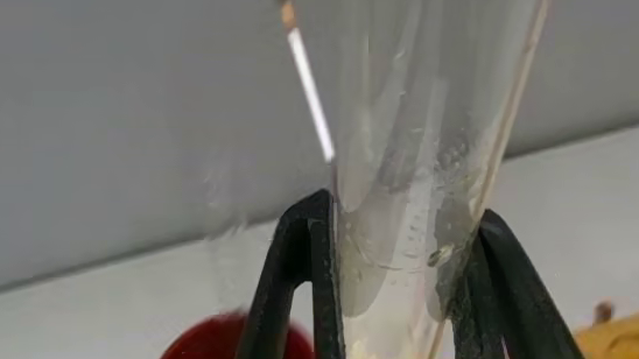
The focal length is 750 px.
quick check: pixel column 11, row 90 or pixel column 159, row 274 closer to cam? Answer: Pixel column 11, row 90
Depth of pixel column 9, row 295 from the viewer? Answer: 53.2 cm
Can you see whether pixel column 202, row 63 or pixel column 75, row 324 is farther from the camera? Answer: Pixel column 75, row 324
What's the camera's distance to pixel column 28, row 322? Answer: 51.0 cm
